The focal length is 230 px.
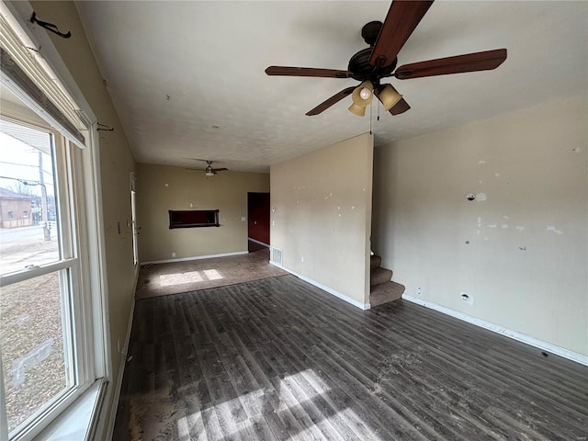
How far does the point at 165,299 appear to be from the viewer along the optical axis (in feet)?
12.7

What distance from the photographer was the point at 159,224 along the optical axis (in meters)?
6.10

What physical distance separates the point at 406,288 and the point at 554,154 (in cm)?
251

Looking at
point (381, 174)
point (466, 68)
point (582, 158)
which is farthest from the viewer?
point (381, 174)

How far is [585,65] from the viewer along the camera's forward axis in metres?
1.79

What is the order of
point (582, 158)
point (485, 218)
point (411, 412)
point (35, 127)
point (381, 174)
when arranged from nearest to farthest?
1. point (35, 127)
2. point (411, 412)
3. point (582, 158)
4. point (485, 218)
5. point (381, 174)

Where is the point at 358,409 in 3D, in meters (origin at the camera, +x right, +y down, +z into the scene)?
(0.50, 1.46, 1.78)

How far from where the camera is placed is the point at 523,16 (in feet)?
4.32

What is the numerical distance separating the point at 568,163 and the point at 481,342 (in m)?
2.12

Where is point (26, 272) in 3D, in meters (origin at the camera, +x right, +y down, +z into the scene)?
(-1.12, 0.22, 0.96)

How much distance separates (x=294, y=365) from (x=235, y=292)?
2.17m

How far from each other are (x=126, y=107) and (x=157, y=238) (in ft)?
14.4

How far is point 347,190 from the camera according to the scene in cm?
376

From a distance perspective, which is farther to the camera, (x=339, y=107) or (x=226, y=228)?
(x=226, y=228)

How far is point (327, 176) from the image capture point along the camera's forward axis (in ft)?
13.8

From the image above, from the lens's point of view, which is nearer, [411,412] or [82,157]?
[82,157]

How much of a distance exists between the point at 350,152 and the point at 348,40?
222cm

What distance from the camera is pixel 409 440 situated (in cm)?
154

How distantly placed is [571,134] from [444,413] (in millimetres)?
2918

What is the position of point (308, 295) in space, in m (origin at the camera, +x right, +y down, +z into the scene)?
(0.25, 1.33, 4.09)

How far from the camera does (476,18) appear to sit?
133 centimetres

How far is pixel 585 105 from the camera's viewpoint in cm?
223

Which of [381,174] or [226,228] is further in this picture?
[226,228]
